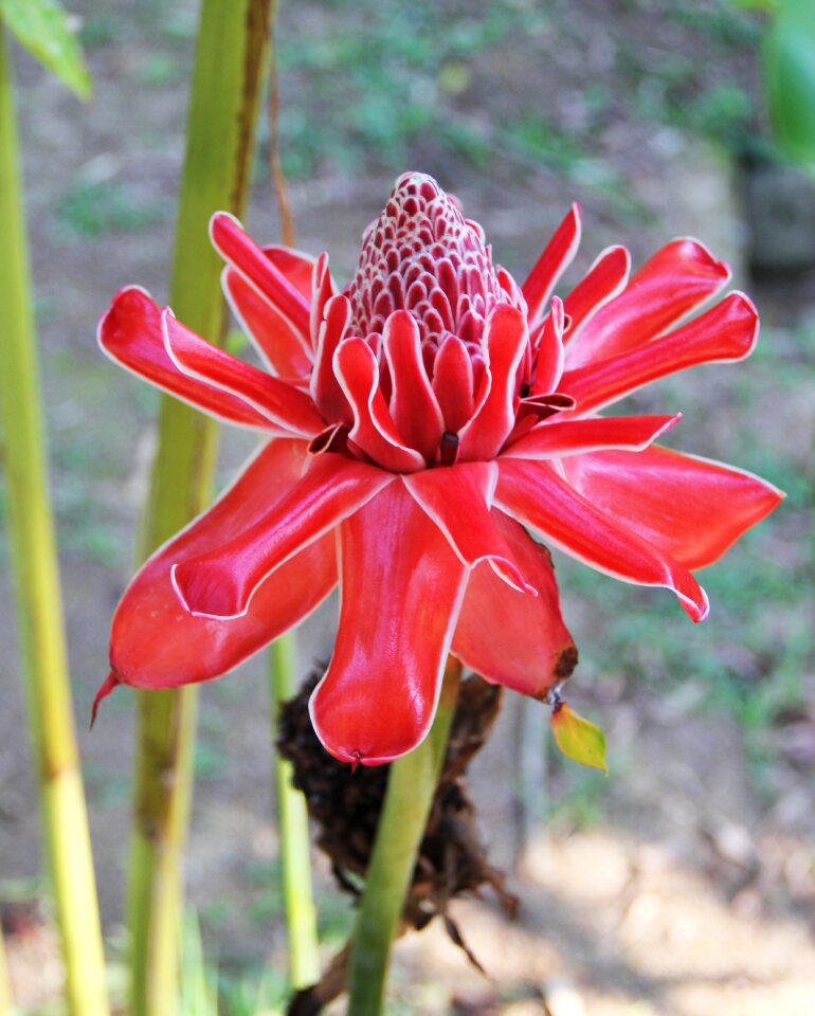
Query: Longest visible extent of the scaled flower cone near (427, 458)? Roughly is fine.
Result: It measures roughly 152 mm.
